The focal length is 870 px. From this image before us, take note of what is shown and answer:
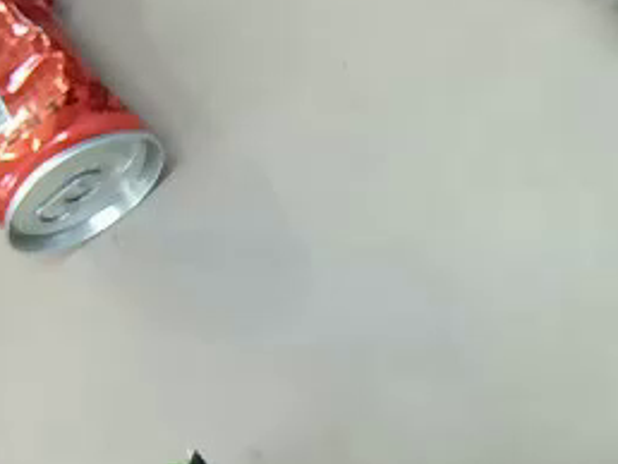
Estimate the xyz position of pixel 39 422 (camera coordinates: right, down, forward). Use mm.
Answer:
(-87, 59, 264)

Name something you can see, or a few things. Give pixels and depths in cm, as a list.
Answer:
- crushed red can [8,53]: 23.2 cm

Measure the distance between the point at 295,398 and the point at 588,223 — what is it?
3.78 inches

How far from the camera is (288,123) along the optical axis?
0.844ft

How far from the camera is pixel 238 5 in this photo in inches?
10.52

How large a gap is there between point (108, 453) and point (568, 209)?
0.508ft

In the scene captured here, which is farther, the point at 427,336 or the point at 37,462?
the point at 37,462

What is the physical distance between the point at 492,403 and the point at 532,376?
0.044 ft

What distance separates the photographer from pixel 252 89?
0.858ft

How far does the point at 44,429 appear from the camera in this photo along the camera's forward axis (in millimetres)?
264

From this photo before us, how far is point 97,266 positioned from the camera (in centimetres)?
26.7

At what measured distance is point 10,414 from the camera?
267mm

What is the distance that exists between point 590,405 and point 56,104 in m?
0.166

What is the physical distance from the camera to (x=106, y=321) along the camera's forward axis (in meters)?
0.263

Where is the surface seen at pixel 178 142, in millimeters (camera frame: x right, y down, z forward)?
(-40, -28, 266)

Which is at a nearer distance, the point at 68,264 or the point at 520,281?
the point at 520,281

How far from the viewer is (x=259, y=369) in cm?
24.9

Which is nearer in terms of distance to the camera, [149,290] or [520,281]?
[520,281]
